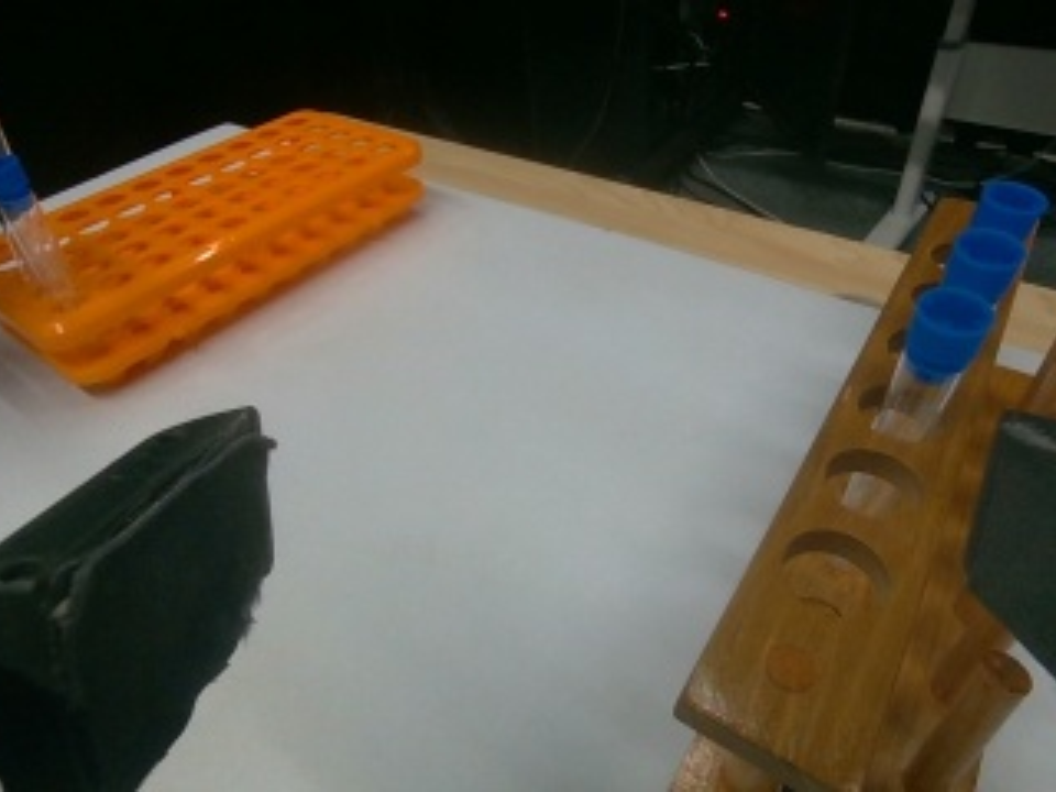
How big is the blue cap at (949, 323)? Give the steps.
Actual span ≈ 2.1 cm
Edges: (922, 377), (965, 292)
Span in pixels = √((965 − 922)² + (377 − 292)²) = 95 px
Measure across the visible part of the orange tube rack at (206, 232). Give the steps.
Actual span ≈ 23.6 cm
Edges: (8, 329), (416, 160)
Span in pixels = √((416 − 8)² + (329 − 160)²) = 442 px
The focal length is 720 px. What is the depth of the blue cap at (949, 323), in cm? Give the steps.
Distance from the camera = focal length × actual span ÷ span in pixels = 720 × 2.1 ÷ 95 = 15.9 cm
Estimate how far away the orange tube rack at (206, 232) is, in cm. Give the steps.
Distance from the camera = focal length × actual span ÷ span in pixels = 720 × 23.6 ÷ 442 = 38.4 cm
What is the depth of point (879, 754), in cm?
19.4
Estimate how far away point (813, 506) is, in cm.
17.1
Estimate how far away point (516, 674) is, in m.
0.23
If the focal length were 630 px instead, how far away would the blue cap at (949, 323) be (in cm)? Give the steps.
Distance from the camera = focal length × actual span ÷ span in pixels = 630 × 2.1 ÷ 95 = 13.9 cm
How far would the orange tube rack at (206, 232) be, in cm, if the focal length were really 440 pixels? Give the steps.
Distance from the camera = focal length × actual span ÷ span in pixels = 440 × 23.6 ÷ 442 = 23.5 cm
